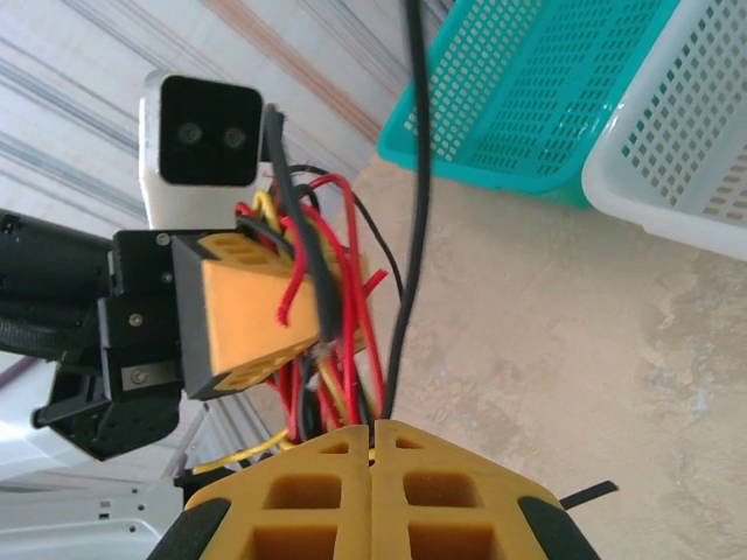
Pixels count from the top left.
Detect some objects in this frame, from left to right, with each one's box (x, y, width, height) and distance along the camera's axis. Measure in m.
1. teal plastic basket: [377, 0, 301, 205], 0.548 m
2. white plastic basket: [582, 0, 165, 260], 0.350 m

